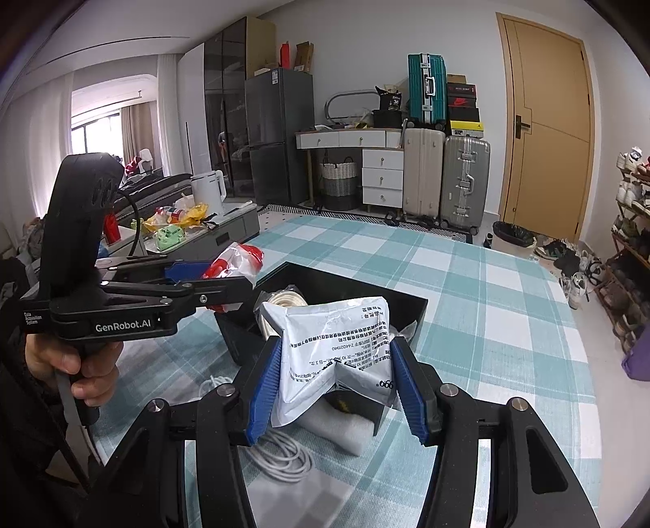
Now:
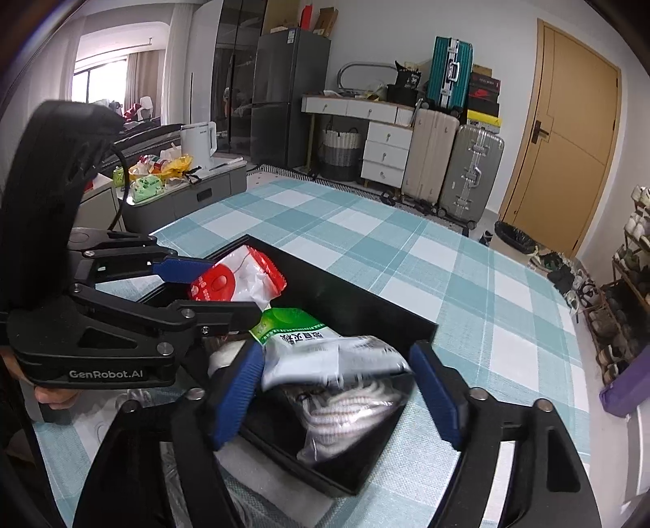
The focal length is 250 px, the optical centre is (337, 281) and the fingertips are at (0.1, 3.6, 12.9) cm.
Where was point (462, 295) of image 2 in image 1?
[458, 287]
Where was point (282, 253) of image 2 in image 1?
[307, 269]
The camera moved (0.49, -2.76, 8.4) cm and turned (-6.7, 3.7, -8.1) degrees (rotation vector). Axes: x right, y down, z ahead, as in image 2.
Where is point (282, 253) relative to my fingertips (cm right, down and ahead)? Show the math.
Same point in image 1: (307, 269)
Lens distortion: too large to triangulate
Depth by eye ≈ 19.2 cm
Right of the camera = (x - centre x) · depth / focal length = (282 - 337) · 19.2 / 250 = -4.2 cm
Down from the camera = (y - centre y) · depth / focal length = (253 - 281) · 19.2 / 250 = -2.2 cm
From the fingertips = (right, down, depth) - fingertips = (-4.2, -2.2, 19.2) - (0.1, 3.6, 12.9) = (-4.3, -5.8, 6.3) cm
Between the fingers? no
